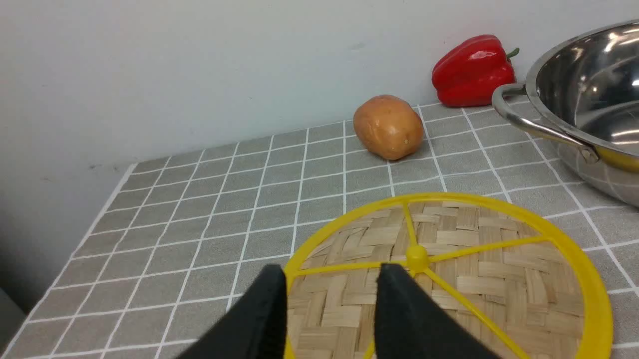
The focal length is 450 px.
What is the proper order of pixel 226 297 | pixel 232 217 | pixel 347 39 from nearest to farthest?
pixel 226 297 → pixel 232 217 → pixel 347 39

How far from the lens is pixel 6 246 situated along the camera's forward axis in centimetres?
71.2

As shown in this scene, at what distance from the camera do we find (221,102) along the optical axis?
22.54 inches

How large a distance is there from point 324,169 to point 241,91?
165mm

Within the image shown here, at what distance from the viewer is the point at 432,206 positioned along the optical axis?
36.4 cm

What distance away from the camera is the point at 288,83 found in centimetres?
55.7

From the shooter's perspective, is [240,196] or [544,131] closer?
[544,131]

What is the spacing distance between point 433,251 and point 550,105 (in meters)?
0.197

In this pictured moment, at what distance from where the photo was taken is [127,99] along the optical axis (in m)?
0.571

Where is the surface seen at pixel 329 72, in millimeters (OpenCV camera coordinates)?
(9, -137, 549)

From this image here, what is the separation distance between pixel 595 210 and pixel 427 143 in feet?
0.575

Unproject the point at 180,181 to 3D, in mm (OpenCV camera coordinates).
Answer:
(-167, -5, 533)

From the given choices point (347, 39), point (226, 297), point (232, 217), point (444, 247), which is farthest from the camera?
point (347, 39)

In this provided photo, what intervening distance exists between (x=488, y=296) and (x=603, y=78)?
0.949 feet

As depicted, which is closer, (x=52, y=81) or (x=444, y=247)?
(x=444, y=247)

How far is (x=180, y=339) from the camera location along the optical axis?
33.6 centimetres

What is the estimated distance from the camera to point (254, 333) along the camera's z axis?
82mm

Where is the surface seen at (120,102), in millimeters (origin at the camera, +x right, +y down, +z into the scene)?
(-256, -104, 573)

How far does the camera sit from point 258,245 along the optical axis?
405 millimetres

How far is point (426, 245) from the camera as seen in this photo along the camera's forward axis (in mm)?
313

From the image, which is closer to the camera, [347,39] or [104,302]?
[104,302]

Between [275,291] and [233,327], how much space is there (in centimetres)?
1.6

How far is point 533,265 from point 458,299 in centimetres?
5.9
